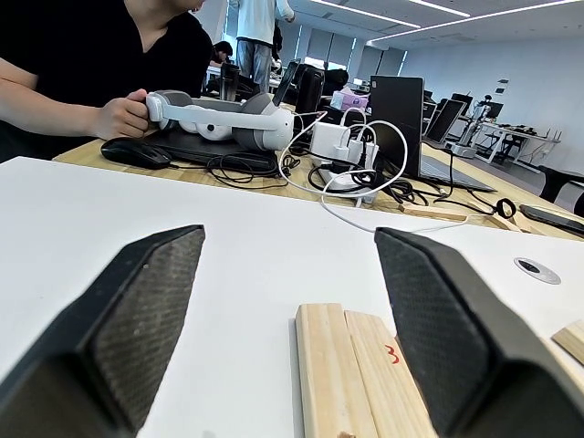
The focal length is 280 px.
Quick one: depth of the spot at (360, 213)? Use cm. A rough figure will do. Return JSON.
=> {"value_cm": 47}
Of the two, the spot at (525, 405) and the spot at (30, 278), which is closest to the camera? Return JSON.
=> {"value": "spot at (525, 405)"}
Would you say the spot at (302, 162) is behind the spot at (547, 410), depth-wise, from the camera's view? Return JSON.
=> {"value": true}
